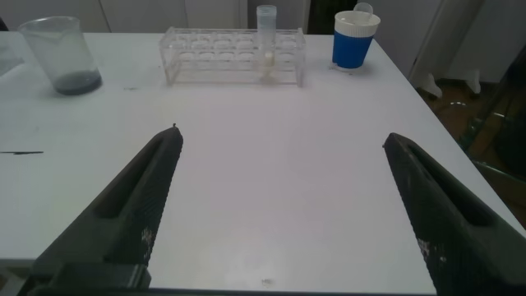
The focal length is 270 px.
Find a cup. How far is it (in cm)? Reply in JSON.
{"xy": [357, 23], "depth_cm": 48.5}
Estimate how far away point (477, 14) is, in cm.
152.5
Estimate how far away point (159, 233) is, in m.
0.266
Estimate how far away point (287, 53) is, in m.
0.461
